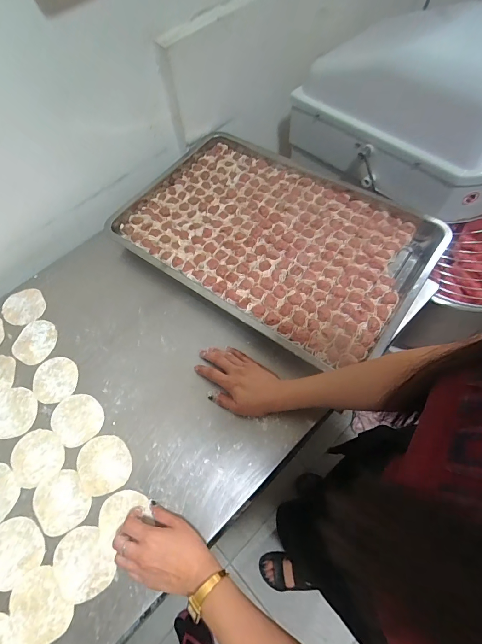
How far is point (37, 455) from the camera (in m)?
0.53
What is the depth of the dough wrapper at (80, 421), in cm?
55.4
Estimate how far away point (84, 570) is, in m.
0.46
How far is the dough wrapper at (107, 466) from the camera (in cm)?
51.8
